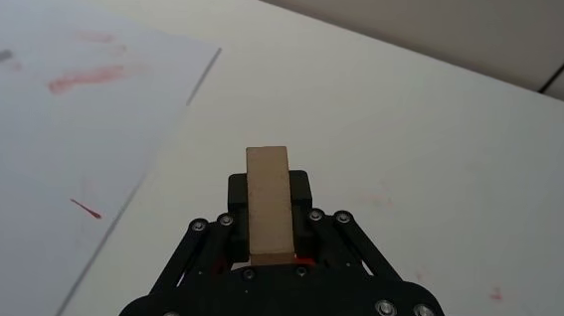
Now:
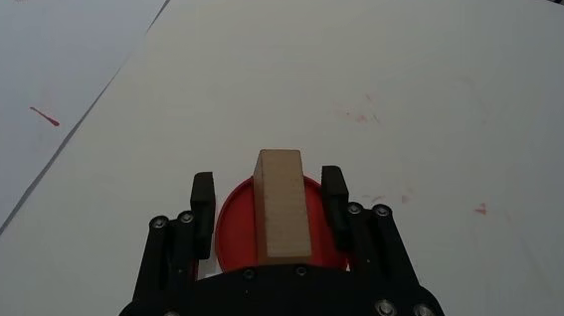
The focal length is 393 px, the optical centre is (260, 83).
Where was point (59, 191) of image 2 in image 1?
[101, 286]
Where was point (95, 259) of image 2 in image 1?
out of view
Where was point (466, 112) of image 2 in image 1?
[471, 196]
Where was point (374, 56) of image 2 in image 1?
[384, 143]
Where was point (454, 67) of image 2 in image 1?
[455, 152]
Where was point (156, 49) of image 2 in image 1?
[187, 139]
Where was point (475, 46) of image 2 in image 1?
[472, 132]
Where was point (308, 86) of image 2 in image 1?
[328, 174]
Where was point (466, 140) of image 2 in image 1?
[475, 223]
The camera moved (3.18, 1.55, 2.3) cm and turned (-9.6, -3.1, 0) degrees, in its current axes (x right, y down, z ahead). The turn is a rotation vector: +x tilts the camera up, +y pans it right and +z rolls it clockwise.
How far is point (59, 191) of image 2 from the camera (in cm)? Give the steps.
Same point in image 1: (101, 286)
Lens distortion: small
Without the rotation = (101, 286) rotated by (9.6, 3.1, 0) degrees = (135, 206)
Parallax in x = 135 - 59 = 76 px
Pixels from centre = 135 - 260 = -125 px
Depth = (focal length * move right - pixels from centre * move ahead) / parallax = (393 * 3.18 - (-125) * 2.3) / 76 = (1249.74 - (-287.5)) / 76 = 1537.24 / 76 = 20.2 cm
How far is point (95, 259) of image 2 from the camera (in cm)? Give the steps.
Same point in image 1: out of view, so can't triangulate
Depth by eye ≈ 18.2 cm
